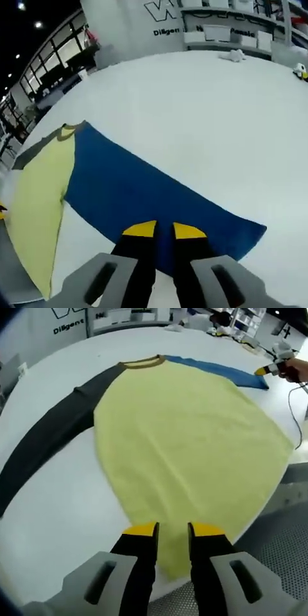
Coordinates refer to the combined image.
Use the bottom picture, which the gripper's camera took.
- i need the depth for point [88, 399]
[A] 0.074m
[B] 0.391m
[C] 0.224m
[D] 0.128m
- [C] 0.224m
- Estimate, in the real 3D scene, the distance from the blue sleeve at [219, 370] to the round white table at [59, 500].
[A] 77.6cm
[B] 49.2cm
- [B] 49.2cm
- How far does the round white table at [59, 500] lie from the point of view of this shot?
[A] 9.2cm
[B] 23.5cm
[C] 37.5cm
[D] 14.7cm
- [D] 14.7cm
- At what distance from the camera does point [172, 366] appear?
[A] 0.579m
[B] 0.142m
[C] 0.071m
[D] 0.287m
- [D] 0.287m
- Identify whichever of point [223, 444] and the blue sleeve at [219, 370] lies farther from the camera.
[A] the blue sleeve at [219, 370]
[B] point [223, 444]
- [A] the blue sleeve at [219, 370]
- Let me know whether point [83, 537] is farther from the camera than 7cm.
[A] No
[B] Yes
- [B] Yes
